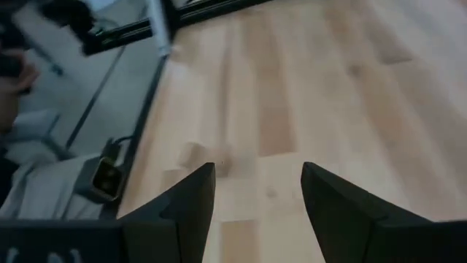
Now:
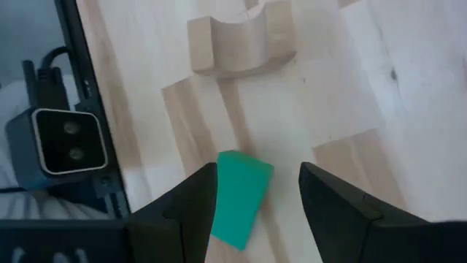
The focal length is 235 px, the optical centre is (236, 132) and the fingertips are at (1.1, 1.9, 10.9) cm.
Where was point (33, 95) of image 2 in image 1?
[106, 152]
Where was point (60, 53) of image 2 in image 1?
[127, 138]
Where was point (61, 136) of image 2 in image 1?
[105, 174]
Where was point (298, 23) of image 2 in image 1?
[237, 158]
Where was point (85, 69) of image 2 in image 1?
[133, 149]
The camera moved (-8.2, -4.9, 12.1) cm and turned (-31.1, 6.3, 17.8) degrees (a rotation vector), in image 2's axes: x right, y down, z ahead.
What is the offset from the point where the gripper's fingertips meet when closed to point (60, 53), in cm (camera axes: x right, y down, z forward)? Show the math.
Same point in image 1: (127, 138)
Lens distortion: small
With the camera's turn undone = (127, 138) rotated by (31.1, -6.3, -17.8) degrees = (66, 44)
Disparity in y = 44 - 53 = -9 px, too small to triangulate
Depth by eye ≈ 17.7 cm
Right of the camera ≈ -13.5 cm
Down from the camera ≈ -6.0 cm
Offset = (right, down, depth) - fingertips = (-13.5, -6.0, 17.7) - (1.1, 1.9, 10.9) = (-14.6, -7.9, 6.8) cm
Is that point where the fingertips would close? no
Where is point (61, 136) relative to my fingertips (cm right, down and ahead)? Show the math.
Same point in image 1: (105, 174)
Lens distortion: small
With the camera's turn undone = (105, 174) rotated by (31.1, -6.3, -17.8) degrees = (68, 90)
Disparity in y = 90 - 136 = -46 px
Pixels from centre = 90 - 132 = -42 px
Depth = (focal length * move down - pixels from centre * move ahead) / disparity = (235 * (-4.9) - (-42) * 12.1) / (-46) = (-1151.5 - (-508.2)) / (-46) = -643.3 / (-46) = 14.0 cm
Right of the camera ≈ -10.6 cm
Down from the camera ≈ 0.3 cm
Offset = (right, down, depth) - fingertips = (-10.6, 0.3, 14.0) - (1.1, 1.9, 10.9) = (-11.7, -1.6, 3.1) cm
Is that point where the fingertips would close? no
